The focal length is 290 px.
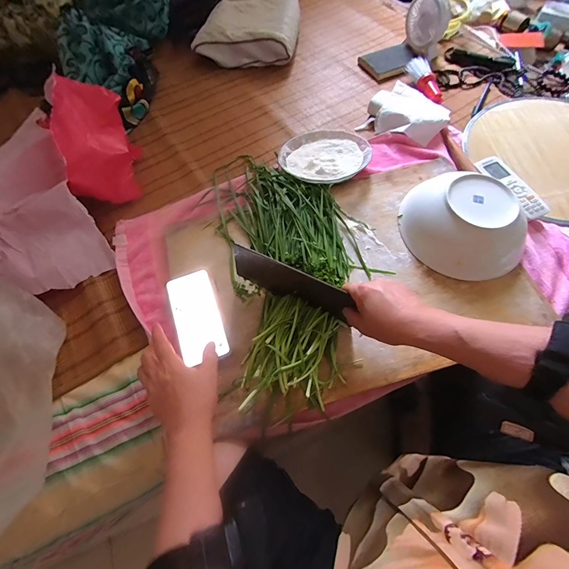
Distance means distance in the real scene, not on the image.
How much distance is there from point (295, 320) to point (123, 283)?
1.024 ft

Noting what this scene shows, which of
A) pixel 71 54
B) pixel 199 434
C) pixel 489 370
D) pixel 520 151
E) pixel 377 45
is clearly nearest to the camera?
pixel 489 370

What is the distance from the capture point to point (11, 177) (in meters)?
0.512

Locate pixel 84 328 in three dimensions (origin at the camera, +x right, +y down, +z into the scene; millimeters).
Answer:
(-329, 72, 475)

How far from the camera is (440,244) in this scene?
46.6 cm

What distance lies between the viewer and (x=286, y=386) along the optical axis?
15.78 inches

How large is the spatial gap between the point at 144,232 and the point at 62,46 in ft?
1.705

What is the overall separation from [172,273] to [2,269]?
257mm

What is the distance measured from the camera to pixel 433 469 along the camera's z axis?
1.098 feet

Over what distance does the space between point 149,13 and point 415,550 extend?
1149 millimetres

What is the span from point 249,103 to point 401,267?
55.1 cm

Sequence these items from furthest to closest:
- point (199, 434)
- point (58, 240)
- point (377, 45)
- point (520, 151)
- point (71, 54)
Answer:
point (377, 45) > point (71, 54) > point (520, 151) > point (58, 240) > point (199, 434)

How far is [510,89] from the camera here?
688mm

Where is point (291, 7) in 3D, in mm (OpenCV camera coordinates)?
(20, -771, 801)

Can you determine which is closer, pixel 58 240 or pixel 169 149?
pixel 58 240

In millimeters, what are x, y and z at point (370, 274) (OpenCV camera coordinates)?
(144, -17, 484)

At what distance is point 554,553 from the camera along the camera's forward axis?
0.605 ft

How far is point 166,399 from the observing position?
0.348 m

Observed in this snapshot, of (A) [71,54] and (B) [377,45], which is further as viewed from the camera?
(B) [377,45]

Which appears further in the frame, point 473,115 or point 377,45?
point 377,45

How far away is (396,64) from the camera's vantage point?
73.7 cm

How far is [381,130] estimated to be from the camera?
0.632 m

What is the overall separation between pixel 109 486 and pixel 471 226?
64.0cm
